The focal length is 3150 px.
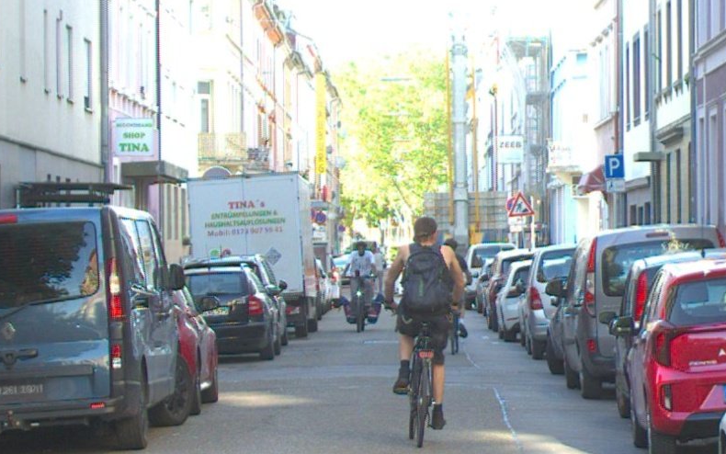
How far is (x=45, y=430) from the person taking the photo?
2698cm

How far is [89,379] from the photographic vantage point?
79.4ft

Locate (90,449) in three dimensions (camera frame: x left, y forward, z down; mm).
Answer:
(2074, 24004, 1685)

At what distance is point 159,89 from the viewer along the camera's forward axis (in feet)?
235

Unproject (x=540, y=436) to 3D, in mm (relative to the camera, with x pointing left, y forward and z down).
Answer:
(-1422, 25159, 1664)

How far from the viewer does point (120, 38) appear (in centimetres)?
6380

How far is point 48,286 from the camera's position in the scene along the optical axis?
24502mm

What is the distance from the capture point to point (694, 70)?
68735 mm

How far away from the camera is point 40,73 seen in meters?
50.5

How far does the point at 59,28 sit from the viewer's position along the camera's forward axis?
5317 cm

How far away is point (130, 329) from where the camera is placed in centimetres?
2428
